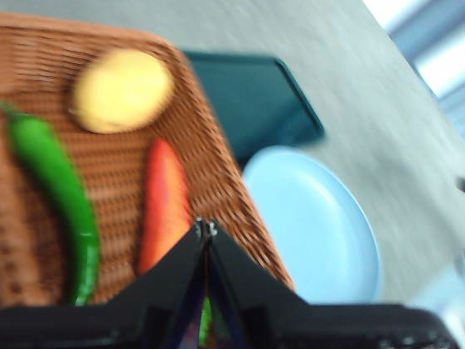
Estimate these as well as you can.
real length of the potato at 125,89? About 9.3 cm
What gripper opening do I need for the potato at 125,89? About 6.5 cm
which is nearer, the wicker basket at 23,60 or the green pepper at 36,147 The green pepper
